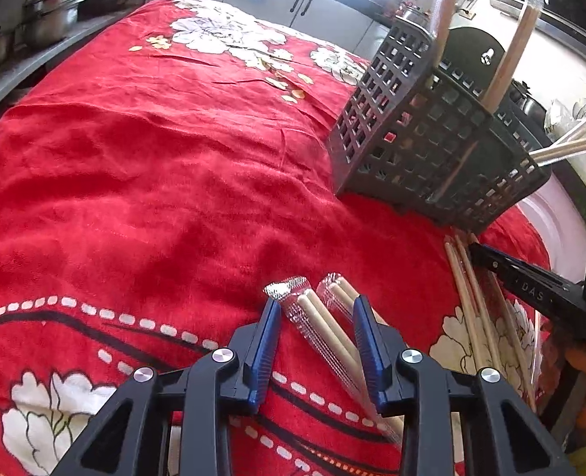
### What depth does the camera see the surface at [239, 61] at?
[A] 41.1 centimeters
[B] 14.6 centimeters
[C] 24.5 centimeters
[C]

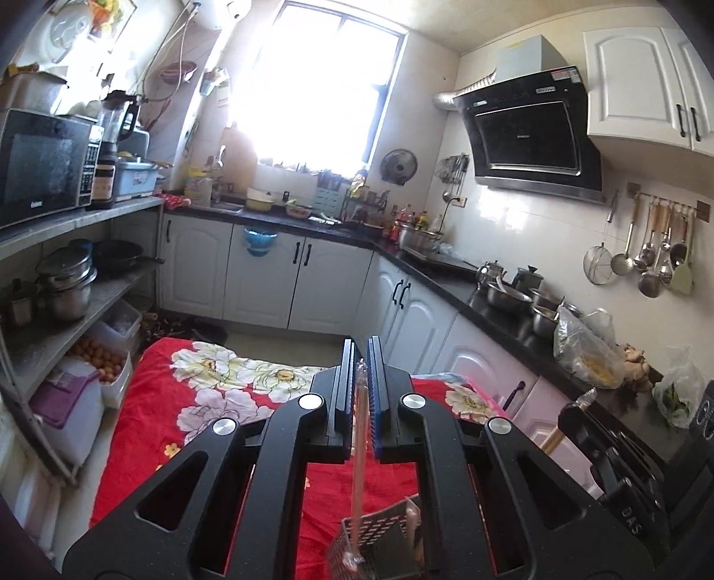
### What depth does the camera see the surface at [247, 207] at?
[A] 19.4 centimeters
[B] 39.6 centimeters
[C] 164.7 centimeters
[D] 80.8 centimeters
[C]

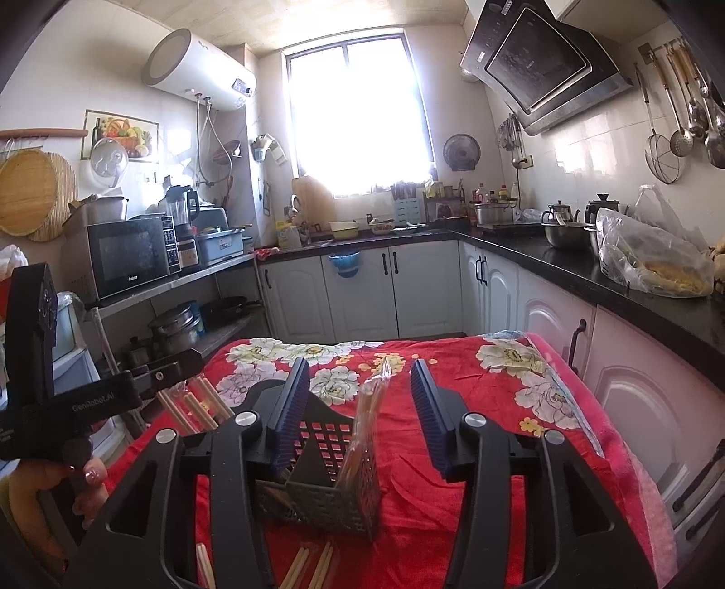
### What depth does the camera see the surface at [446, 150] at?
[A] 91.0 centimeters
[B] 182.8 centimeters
[B]

